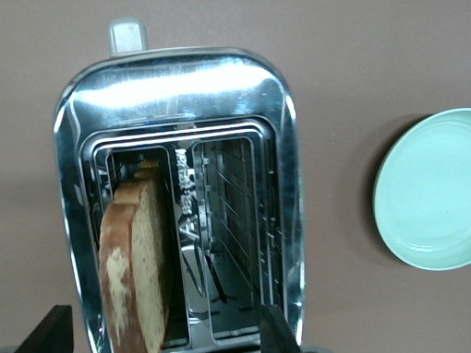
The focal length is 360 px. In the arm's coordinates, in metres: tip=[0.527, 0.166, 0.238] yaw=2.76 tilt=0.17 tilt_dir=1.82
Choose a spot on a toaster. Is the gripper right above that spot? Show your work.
Toaster: pixel (206, 111)
Going straight down, the gripper lands at: (162, 244)
Error right in the picture ≈ 0.028 m
Error up in the picture ≈ 0.090 m
Picture right, in the arm's axes = (cos(yaw), sin(yaw)) = (cos(2.76), sin(2.76)) = (-0.928, 0.372)
Picture up, in the arm's axes = (-sin(yaw), cos(yaw)) = (-0.372, -0.928)
Move = error right × picture right + error up × picture up = 0.028 × (-0.928, 0.372) + 0.090 × (-0.372, -0.928) = (-0.059, -0.073) m
Goal = tip + move = (0.527, 0.166) + (-0.059, -0.073) = (0.468, 0.093) m
Length of the move = √((-0.059)² + (-0.073)²) = 0.094 m
Lined up (within 0.02 m)? 0.094 ≥ 0.02, so no
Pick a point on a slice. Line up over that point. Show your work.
Slice: pixel (136, 278)
Going straight down, the gripper lands at: (162, 244)
Error right in the picture ≈ -0.015 m
Error up in the picture ≈ 0.007 m, after correcting for the viewing angle (in raw pixels, the point is below the landing spot)
Picture right, in the arm's axes = (cos(yaw), sin(yaw)) = (cos(2.76), sin(2.76)) = (-0.928, 0.372)
Picture up, in the arm's axes = (-sin(yaw), cos(yaw)) = (-0.372, -0.928)
Move = error right × picture right + error up × picture up = -0.015 × (-0.928, 0.372) + 0.007 × (-0.372, -0.928) = (0.011, -0.012) m
Goal = tip + move = (0.527, 0.166) + (0.011, -0.012) = (0.538, 0.154) m
Length of the move = √(0.011² + (-0.012)²) = 0.016 m
Lined up before moving (within 0.02 m)? 0.016 < 0.02, so yes
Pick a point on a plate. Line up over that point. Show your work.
Plate: pixel (428, 195)
Going straight down, the gripper lands at: (162, 244)
Error right in the picture ≈ 0.331 m
Error up in the picture ≈ -0.022 m, after correcting for the viewing angle (in raw pixels, the point is above the landing spot)
Picture right, in the arm's axes = (cos(yaw), sin(yaw)) = (cos(2.76), sin(2.76)) = (-0.928, 0.372)
Picture up, in the arm's axes = (-sin(yaw), cos(yaw)) = (-0.372, -0.928)
Move = error right × picture right + error up × picture up = 0.331 × (-0.928, 0.372) + (-0.022) × (-0.372, -0.928) = (-0.299, 0.144) m
Goal = tip + move = (0.527, 0.166) + (-0.299, 0.144) = (0.228, 0.310) m
Length of the move = √((-0.299)² + 0.144²) = 0.332 m
Lined up before moving (within 0.02 m)? 0.332 ≥ 0.02, so no
